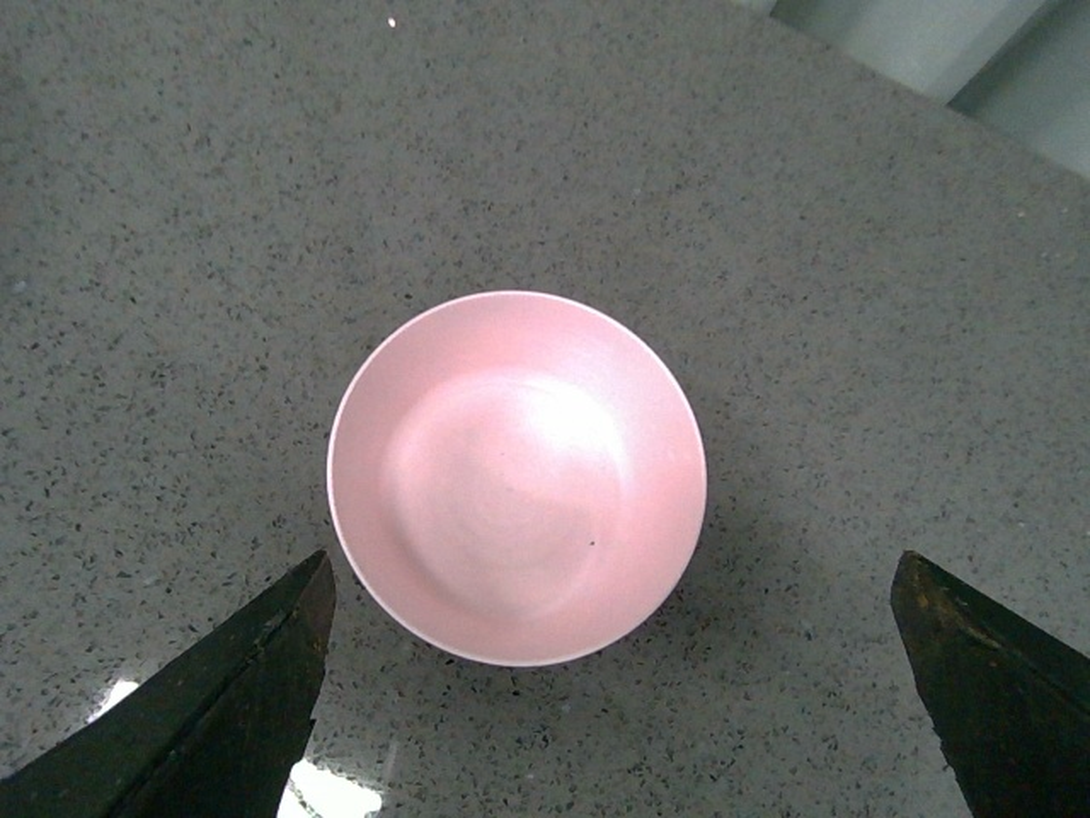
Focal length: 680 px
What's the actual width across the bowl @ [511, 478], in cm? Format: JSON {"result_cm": 12.0}
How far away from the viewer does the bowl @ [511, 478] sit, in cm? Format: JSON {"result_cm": 25.7}
